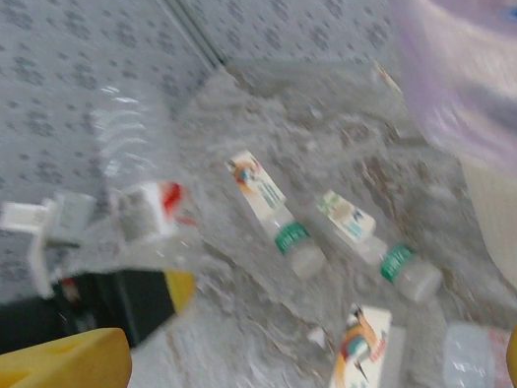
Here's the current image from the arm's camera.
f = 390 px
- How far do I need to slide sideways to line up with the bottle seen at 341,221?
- Right: 2.8 cm.
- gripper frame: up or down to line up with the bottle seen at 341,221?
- Down.
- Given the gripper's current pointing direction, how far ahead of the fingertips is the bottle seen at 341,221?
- About 29.9 cm.
